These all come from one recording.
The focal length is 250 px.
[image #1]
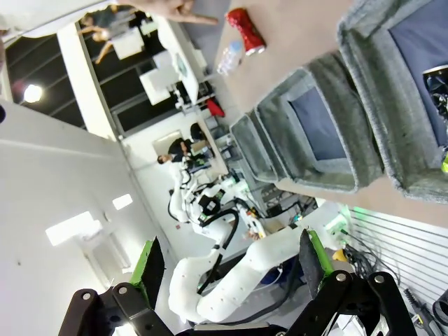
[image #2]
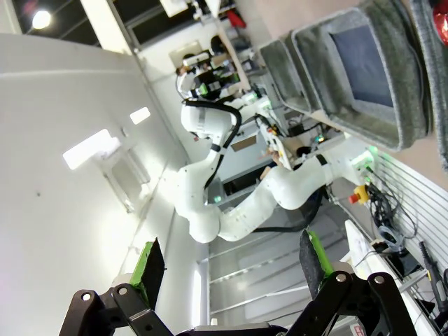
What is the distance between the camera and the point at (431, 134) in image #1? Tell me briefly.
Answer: Maybe 0.24 m.
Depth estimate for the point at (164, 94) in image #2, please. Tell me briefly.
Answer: It's roughly 5.59 m from the lens.
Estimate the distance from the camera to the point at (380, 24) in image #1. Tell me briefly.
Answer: The point at (380, 24) in image #1 sits about 0.22 m away.
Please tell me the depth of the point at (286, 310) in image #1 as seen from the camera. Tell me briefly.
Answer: That's 3.46 m.
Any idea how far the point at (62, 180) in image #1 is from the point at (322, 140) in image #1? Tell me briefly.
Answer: Looks like 2.97 m.
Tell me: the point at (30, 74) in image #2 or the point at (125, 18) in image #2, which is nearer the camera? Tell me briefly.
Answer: That's the point at (30, 74) in image #2.
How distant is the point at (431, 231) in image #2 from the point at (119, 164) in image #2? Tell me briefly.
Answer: approx 2.97 m
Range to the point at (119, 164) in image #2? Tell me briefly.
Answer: It's about 2.89 m away.
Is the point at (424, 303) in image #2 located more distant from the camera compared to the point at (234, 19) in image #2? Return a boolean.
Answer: False
